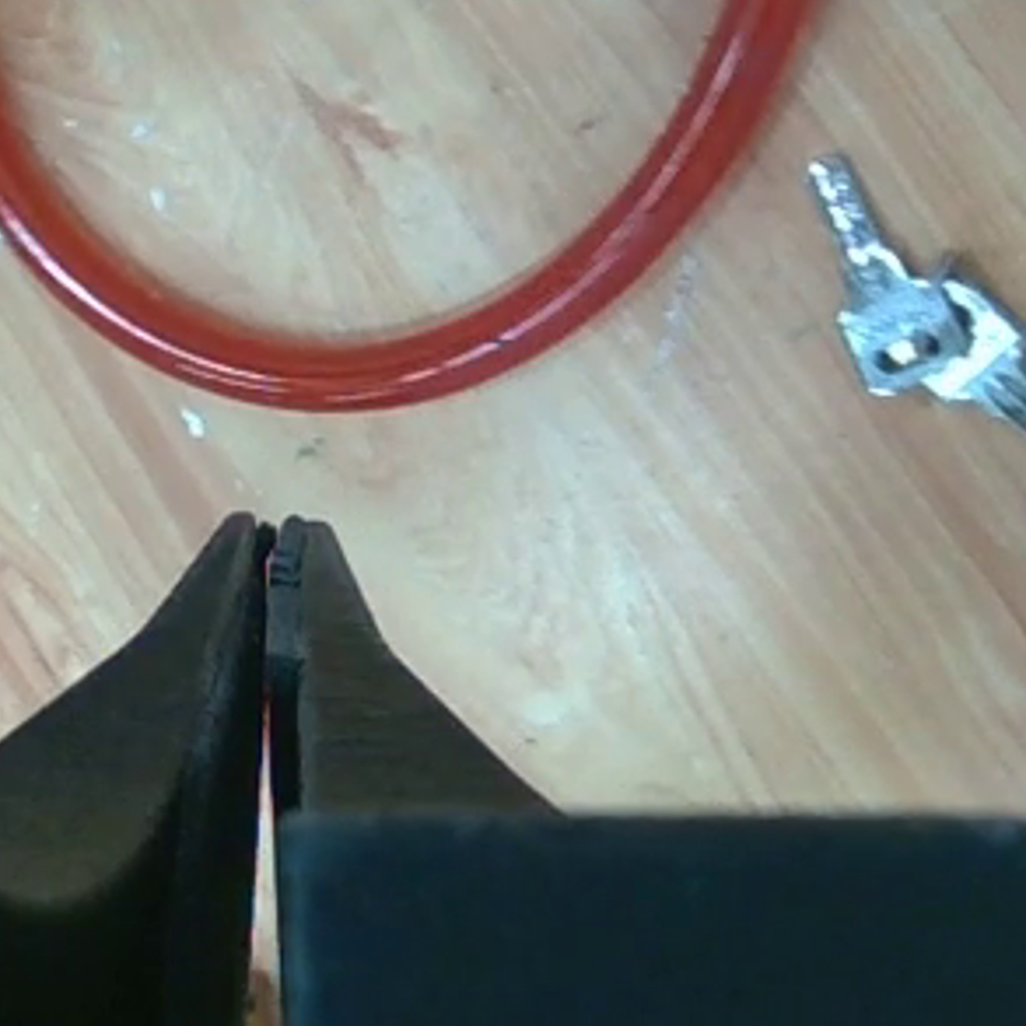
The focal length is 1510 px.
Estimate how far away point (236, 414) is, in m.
0.310
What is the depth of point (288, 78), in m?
0.289
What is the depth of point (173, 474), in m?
0.319
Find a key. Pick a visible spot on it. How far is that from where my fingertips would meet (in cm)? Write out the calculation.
Where the fingertips would meet: pixel (279, 557), depth ≈ 14.9 cm
Key: pixel (894, 323), depth ≈ 25.0 cm
Ahead = object depth − fingertip depth = 25.0 − 14.9 = 10.1 cm
Right of the fingertips ≈ 9.8 cm
Down from the fingertips ≈ -2.5 cm
Total distance = √(ahead² + right² + down²) = √(10.1² + 9.8² + (-2.5)²) = 14.3 cm
